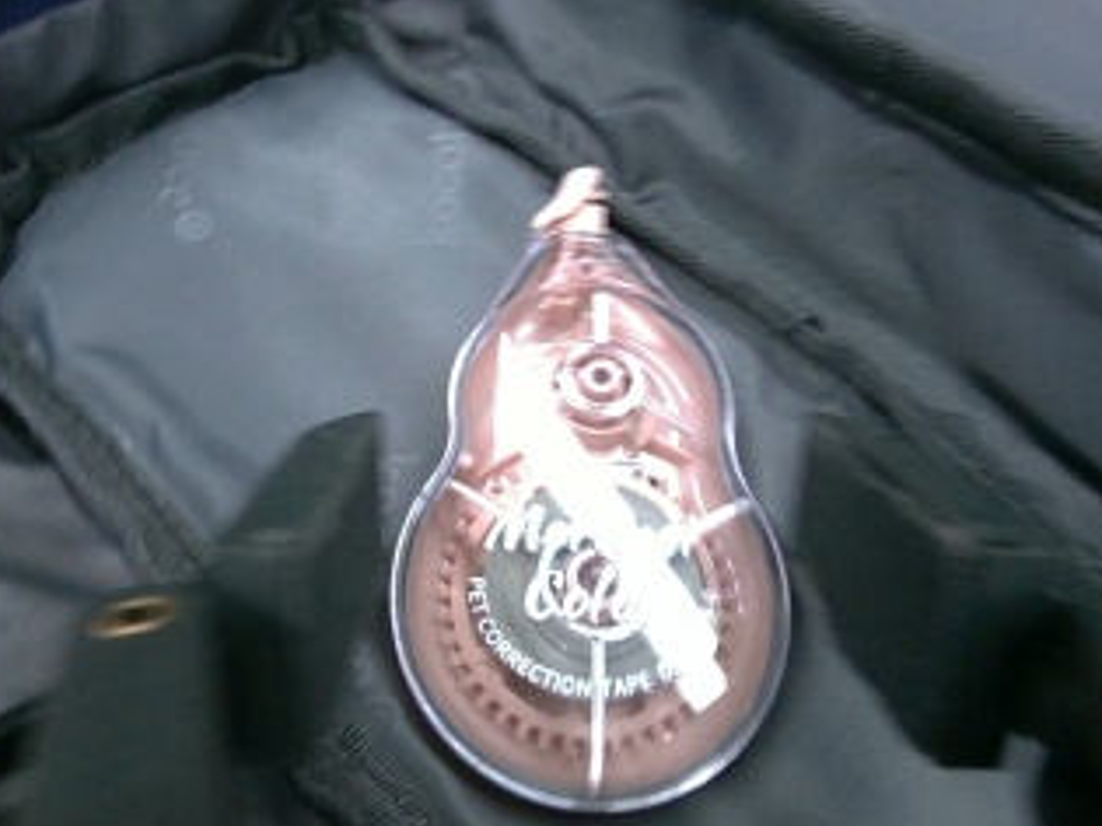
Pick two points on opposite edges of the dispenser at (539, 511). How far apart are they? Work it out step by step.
Physical span: about 4.2 cm
Endpoints: (398, 556), (735, 451)
Apparent span = sqrt((735 - 398)^2 + (556 - 451)^2) = 353 px
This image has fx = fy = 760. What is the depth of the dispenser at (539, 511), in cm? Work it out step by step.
Distance from the camera = focal length * physical span / apparent span = 760 * 4.2 / 353 = 9.0 cm
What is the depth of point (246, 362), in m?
0.123
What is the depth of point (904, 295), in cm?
11.6
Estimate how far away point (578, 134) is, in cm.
13.8
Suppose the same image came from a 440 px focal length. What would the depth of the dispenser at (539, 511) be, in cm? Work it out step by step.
Distance from the camera = focal length * physical span / apparent span = 440 * 4.2 / 353 = 5.2 cm
